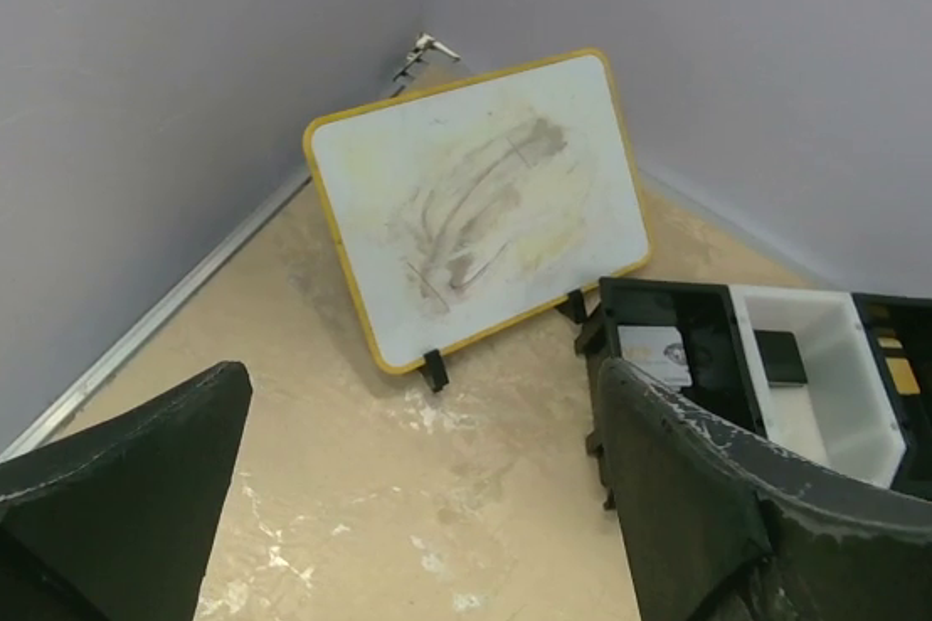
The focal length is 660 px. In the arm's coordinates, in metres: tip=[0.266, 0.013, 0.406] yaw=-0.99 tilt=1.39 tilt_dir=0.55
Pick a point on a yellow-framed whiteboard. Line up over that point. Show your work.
Yellow-framed whiteboard: pixel (475, 201)
Where the gripper would land: (353, 579)
Gap right in the image ≈ 0.077 m
Gap up in the image ≈ 0.285 m
Image right, in the arm's axes = (cos(yaw), sin(yaw)) = (cos(-0.99), sin(-0.99)) = (0.549, -0.836)
Image up, in the arm's axes = (-sin(yaw), cos(yaw)) = (0.836, 0.549)
Move = gap right * image right + gap up * image up = 0.077 * (0.549, -0.836) + 0.285 * (0.836, 0.549) = (0.281, 0.092) m
Target = tip + move = (0.266, 0.013) + (0.281, 0.092) = (0.547, 0.105) m
Distance to move = sqrt(0.281^2 + 0.092^2) = 0.296 m
Lined up before the move (within 0.02 m)? 0.296 >= 0.02, so no
